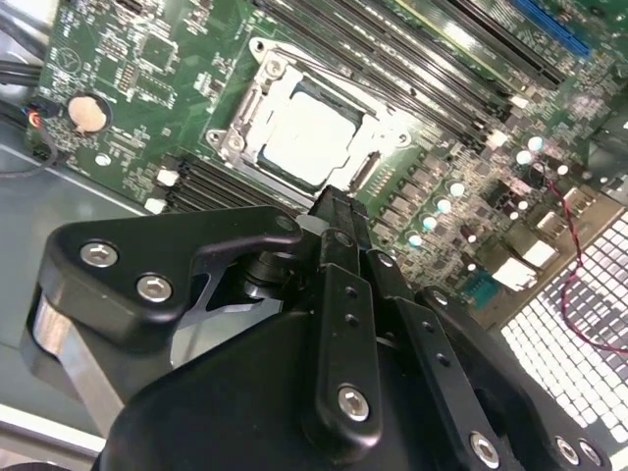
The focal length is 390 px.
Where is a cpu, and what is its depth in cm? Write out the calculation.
Position in the image: (306, 139)
Opposite edges: (274, 121), (343, 161)
Size in pixels = sqrt((343 - 274)^2 + (161 - 121)^2) = 80 px
Real size: about 4.6 cm
Distance from the camera = focal length * real size / size in pixels = 390 * 4.6 / 80 = 22.4 cm
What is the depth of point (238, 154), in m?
0.229
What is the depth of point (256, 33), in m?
0.204
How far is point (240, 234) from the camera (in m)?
0.100
